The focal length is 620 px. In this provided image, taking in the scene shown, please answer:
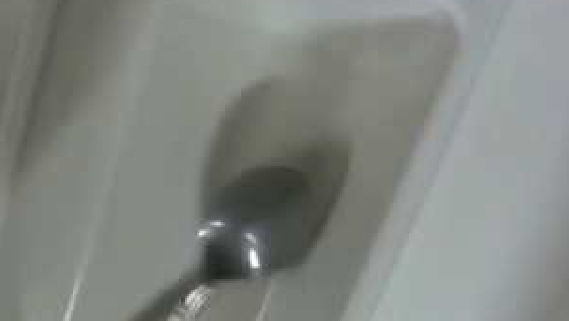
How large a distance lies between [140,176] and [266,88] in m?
0.04

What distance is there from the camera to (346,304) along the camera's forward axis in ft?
0.47

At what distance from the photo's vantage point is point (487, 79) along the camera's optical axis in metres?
0.17

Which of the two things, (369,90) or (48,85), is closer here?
(48,85)

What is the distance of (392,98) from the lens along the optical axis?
0.17 metres

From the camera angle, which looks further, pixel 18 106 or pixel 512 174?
pixel 512 174

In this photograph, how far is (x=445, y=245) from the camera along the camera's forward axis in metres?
0.18

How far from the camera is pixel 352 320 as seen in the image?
14.2 centimetres

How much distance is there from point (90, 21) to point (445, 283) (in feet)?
0.39

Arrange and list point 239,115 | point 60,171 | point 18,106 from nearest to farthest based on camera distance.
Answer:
point 18,106 < point 60,171 < point 239,115

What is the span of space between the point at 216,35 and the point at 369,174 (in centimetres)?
5.5

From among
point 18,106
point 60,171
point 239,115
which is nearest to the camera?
point 18,106

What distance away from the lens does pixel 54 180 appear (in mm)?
152

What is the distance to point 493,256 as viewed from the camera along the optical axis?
18.0 cm

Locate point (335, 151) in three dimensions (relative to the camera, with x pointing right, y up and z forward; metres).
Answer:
(0.013, 0.002, 0.175)

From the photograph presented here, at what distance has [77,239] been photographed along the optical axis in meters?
0.17

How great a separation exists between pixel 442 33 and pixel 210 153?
7.0 centimetres

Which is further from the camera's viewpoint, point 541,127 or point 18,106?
point 541,127

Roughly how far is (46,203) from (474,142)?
113 millimetres

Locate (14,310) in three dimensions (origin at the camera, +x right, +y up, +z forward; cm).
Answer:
(-7.1, -3.9, 15.2)

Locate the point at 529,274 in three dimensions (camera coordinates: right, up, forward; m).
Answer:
(0.066, -0.032, 0.181)

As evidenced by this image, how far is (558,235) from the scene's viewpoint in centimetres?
18.0

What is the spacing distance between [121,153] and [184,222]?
1.06 inches
